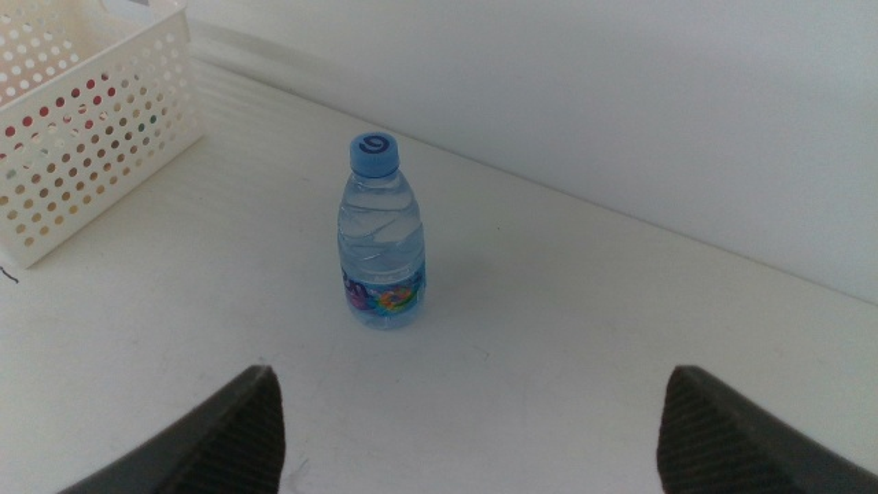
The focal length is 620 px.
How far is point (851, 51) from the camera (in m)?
0.428
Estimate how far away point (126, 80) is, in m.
0.559
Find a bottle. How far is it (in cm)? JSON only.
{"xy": [379, 213], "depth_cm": 42.3}
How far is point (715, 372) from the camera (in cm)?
48.5
